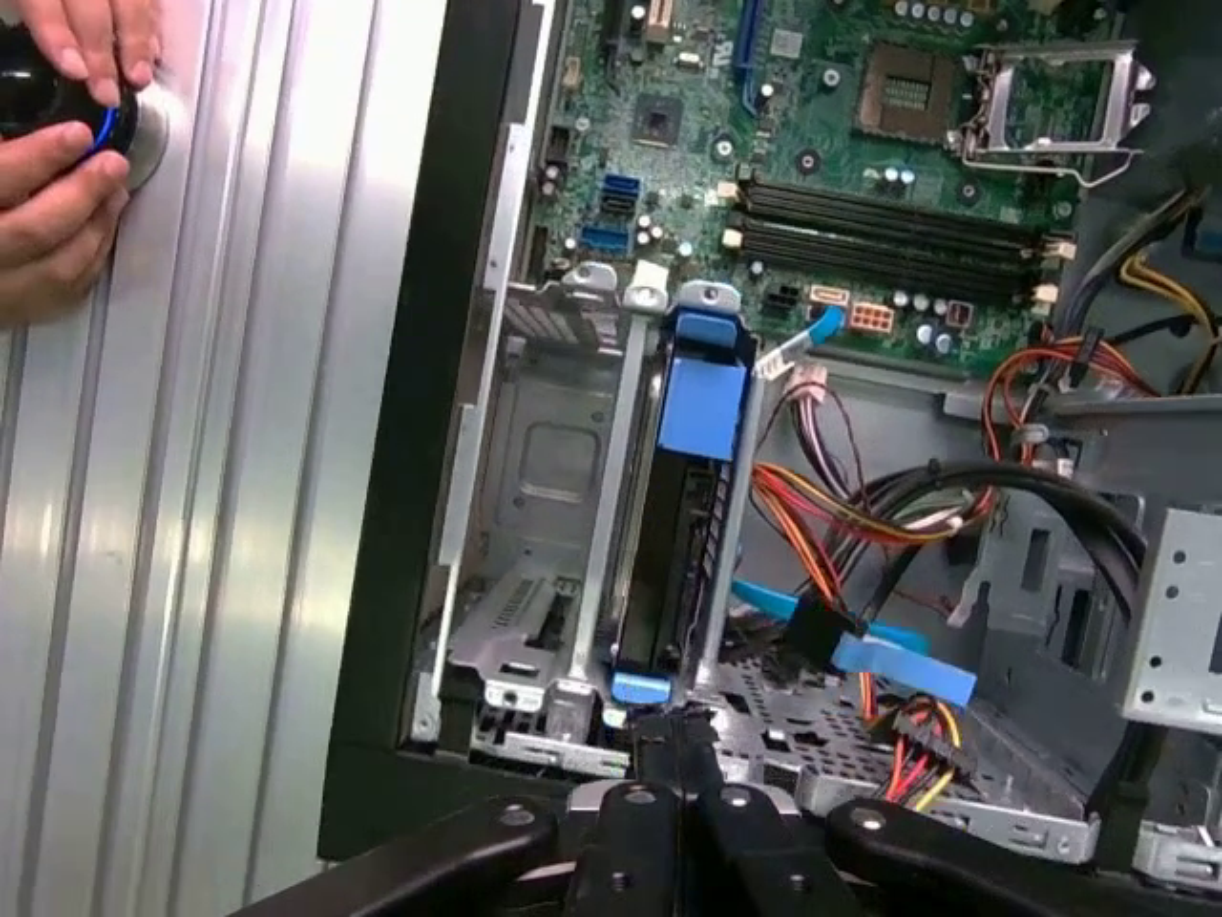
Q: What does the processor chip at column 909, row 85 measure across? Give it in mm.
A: Looks like 41 mm.
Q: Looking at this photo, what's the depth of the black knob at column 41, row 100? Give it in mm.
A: It's roughly 325 mm from the lens.
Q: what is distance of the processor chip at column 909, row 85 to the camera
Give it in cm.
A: The depth is 34.0 cm.
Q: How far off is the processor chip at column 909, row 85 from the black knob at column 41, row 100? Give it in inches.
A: My estimate is 15.1 in.
